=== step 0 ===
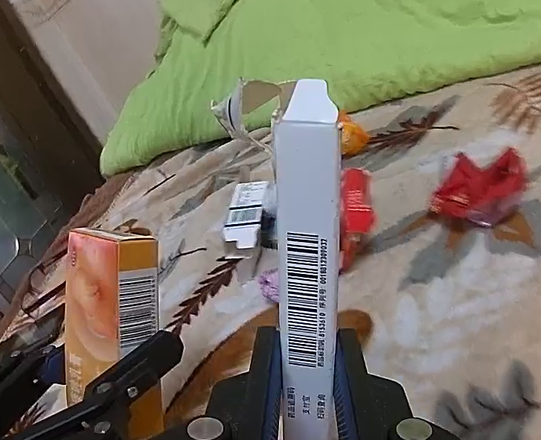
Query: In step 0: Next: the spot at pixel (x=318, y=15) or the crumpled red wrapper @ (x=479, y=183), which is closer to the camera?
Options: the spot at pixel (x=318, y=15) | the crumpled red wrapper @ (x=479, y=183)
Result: the crumpled red wrapper @ (x=479, y=183)
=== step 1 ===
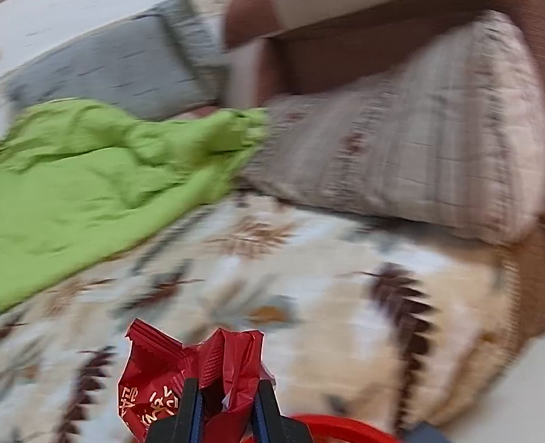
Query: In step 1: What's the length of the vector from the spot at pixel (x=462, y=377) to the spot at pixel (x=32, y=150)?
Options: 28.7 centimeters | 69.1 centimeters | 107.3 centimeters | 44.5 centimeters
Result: 107.3 centimeters
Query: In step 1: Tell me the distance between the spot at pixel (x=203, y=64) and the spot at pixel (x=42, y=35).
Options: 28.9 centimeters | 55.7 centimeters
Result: 55.7 centimeters
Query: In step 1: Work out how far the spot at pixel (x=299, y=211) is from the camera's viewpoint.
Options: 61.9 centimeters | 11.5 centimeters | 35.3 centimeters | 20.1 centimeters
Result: 61.9 centimeters
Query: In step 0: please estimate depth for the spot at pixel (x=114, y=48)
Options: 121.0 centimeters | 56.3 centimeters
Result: 121.0 centimeters
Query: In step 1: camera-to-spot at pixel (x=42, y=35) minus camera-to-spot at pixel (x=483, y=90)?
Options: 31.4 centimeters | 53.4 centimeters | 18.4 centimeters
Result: 53.4 centimeters
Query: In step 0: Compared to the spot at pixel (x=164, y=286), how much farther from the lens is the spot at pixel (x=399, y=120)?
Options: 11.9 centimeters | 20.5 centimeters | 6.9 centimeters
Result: 6.9 centimeters
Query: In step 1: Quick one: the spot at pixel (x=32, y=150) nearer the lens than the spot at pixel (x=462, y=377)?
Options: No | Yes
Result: No
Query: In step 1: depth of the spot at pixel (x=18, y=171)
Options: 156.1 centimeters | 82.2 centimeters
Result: 82.2 centimeters
